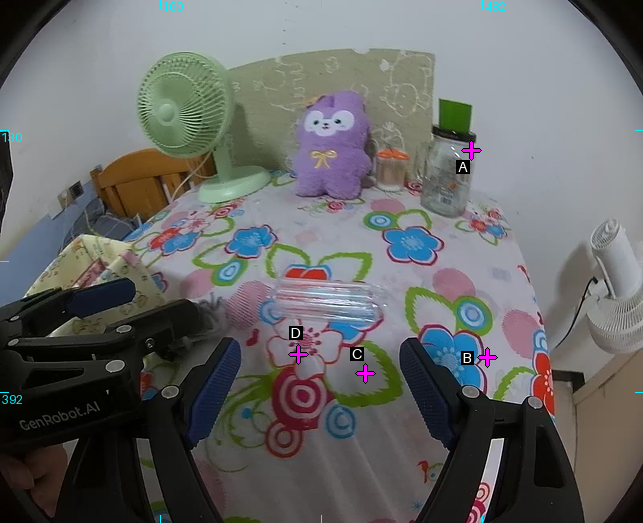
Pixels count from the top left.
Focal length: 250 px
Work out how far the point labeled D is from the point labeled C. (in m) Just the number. 0.059
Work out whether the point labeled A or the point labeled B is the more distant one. point labeled A
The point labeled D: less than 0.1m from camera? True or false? False
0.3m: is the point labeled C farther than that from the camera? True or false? False
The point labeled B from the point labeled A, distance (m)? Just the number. 0.285
